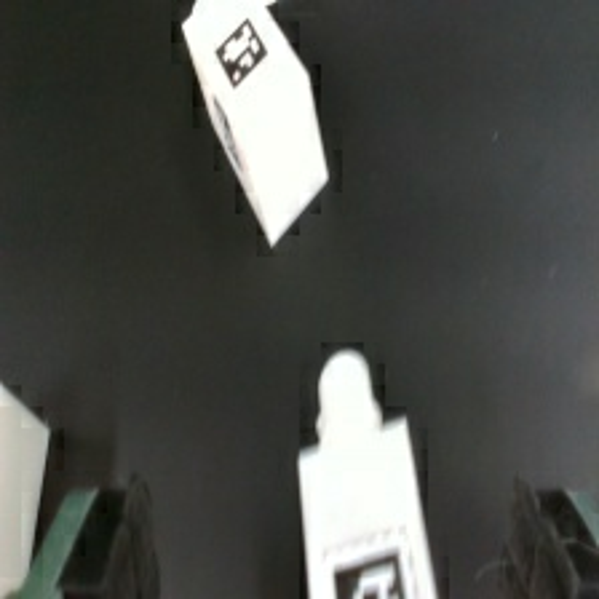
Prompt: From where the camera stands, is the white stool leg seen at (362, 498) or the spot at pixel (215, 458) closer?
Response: The white stool leg seen at (362, 498).

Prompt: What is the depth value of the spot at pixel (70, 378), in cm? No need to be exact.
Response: 21 cm.

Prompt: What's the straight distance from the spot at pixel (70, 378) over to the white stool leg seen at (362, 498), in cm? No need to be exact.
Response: 16 cm.

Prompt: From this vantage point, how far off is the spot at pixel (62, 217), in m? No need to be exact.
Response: 0.25 m.

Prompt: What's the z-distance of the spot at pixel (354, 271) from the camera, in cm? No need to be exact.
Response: 20 cm.

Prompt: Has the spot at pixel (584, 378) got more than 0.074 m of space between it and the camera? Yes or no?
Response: Yes.

